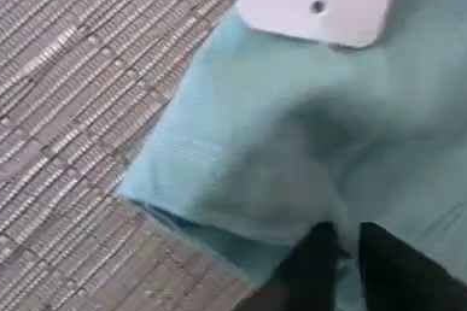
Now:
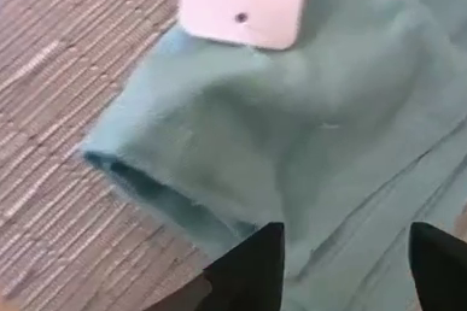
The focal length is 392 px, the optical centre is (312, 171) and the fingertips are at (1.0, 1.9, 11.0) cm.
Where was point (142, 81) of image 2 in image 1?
[193, 90]
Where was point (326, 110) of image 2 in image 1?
[409, 121]
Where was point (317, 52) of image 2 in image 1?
[402, 49]
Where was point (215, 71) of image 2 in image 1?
[281, 76]
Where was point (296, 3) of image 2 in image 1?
out of view
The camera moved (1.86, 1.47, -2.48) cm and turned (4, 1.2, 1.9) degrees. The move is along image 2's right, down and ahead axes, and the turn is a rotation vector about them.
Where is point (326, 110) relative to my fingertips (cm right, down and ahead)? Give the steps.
In image 1: (409, 121)
Lens distortion: small
Without the rotation = (409, 121) rotated by (-4, -1.2, -1.9) degrees = (398, 146)
Parallax in x = 398 - 326 = 72 px
Pixels from centre = 398 - 312 = 86 px
Depth = (focal length * move right - pixels from centre * move ahead) / parallax = (392 * 1.86 - 86 * (-2.48)) / 72 = (729.12 - (-213.28)) / 72 = 942.4 / 72 = 13.1 cm
Right of the camera = (x - centre x) * depth / focal length = (326 - 312) * 13.1 / 392 = 0.5 cm
Down from the camera = (y - centre y) * depth / focal length = (110 - 171) * 13.1 / 392 = -2.0 cm
Offset = (right, down, depth) - fingertips = (0.5, -2.0, 13.1) - (1.0, 1.9, 11.0) = (-0.5, -3.9, 2.1) cm
Between the fingers? no
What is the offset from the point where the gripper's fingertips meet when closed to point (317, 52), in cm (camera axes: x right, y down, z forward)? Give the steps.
In image 1: (402, 49)
Lens distortion: small
Without the rotation = (402, 49) rotated by (-4, -1.2, -1.9) degrees = (388, 76)
Parallax in x = 388 - 317 = 71 px
Pixels from centre = 388 - 312 = 76 px
Depth = (focal length * move right - pixels from centre * move ahead) / parallax = (392 * 1.86 - 76 * (-2.48)) / 71 = (729.12 - (-188.48)) / 71 = 917.6 / 71 = 12.9 cm
Right of the camera = (x - centre x) * depth / focal length = (317 - 312) * 12.9 / 392 = 0.2 cm
Down from the camera = (y - centre y) * depth / focal length = (52 - 171) * 12.9 / 392 = -3.9 cm
Offset = (right, down, depth) - fingertips = (0.2, -3.9, 12.9) - (1.0, 1.9, 11.0) = (-0.8, -5.8, 1.9) cm
Between the fingers? no
